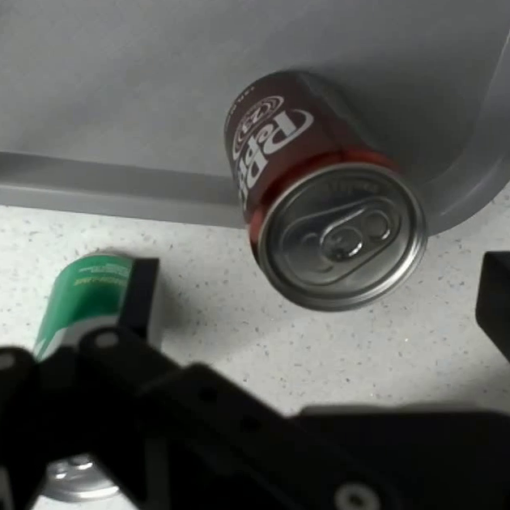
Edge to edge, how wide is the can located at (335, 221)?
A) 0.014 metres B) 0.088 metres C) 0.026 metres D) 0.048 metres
D) 0.048 metres
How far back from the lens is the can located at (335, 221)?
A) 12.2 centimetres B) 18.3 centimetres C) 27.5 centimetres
B) 18.3 centimetres
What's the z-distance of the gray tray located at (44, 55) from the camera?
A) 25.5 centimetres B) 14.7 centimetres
A) 25.5 centimetres
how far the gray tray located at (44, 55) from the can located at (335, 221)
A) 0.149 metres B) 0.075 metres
A) 0.149 metres
